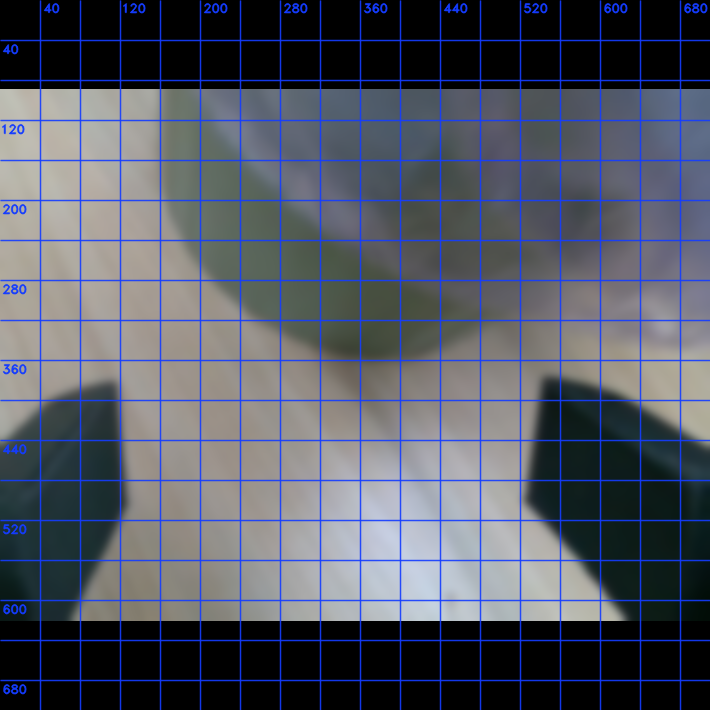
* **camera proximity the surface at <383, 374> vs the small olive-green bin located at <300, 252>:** the small olive-green bin located at <300, 252>
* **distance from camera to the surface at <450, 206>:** 0.130m
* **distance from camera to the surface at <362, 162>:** 0.127m
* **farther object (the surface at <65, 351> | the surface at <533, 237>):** the surface at <65, 351>
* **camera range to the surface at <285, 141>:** 0.133m
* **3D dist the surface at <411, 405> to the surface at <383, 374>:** 0.016m
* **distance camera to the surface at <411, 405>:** 0.217m
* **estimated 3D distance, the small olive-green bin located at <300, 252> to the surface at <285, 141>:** 0.036m
